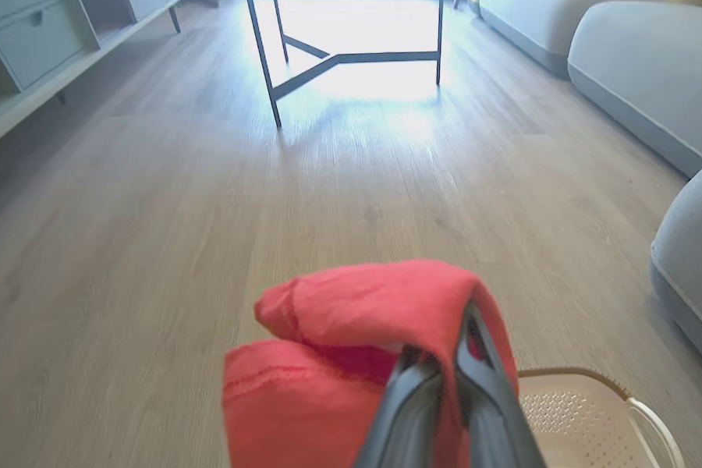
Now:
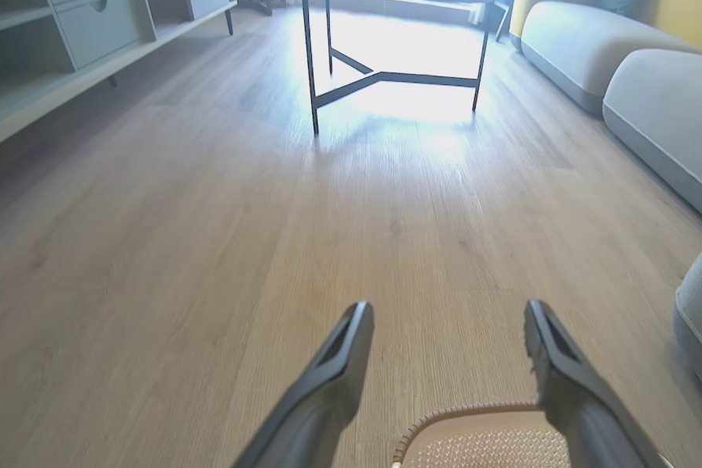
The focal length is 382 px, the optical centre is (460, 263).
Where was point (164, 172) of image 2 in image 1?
[128, 186]
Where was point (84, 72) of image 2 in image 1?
[30, 91]
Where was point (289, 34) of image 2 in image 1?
[240, 25]
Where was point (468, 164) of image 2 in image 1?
[437, 140]
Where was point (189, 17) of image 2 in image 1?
[132, 19]
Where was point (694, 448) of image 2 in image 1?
[680, 392]
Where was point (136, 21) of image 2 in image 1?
[76, 31]
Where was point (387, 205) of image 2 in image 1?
[360, 192]
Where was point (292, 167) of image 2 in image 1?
[258, 164]
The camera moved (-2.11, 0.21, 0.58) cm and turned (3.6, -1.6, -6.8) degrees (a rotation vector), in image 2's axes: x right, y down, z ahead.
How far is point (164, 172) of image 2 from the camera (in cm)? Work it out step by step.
Same point in image 1: (128, 186)
Lens distortion: too large to triangulate
Estimated depth ≈ 101.4 cm
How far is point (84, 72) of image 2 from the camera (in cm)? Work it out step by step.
Same point in image 1: (30, 91)
Lens distortion: too large to triangulate
Estimated depth ≈ 100.6 cm
